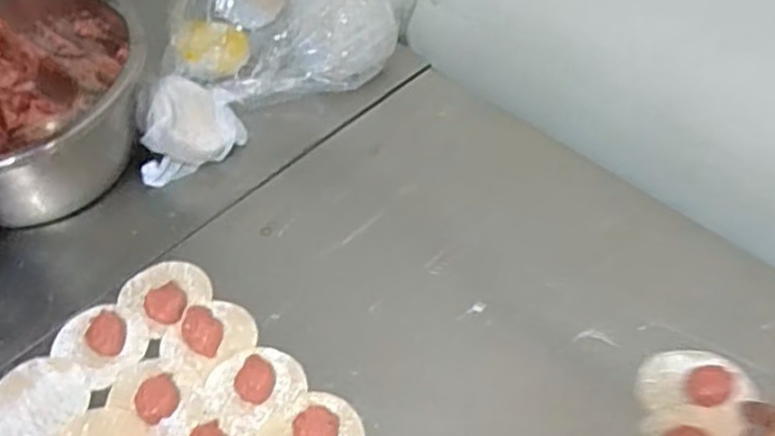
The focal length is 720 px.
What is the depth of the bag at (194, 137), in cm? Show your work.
Opposite edges: (165, 76), (164, 187)
True size ≈ 11.5 cm
Size in the image = sqrt((165 - 164)^2 + (187 - 76)^2) = 111 px
Distance from the camera = focal length * true size / size in the image = 720 * 11.5 / 111 = 74.6 cm
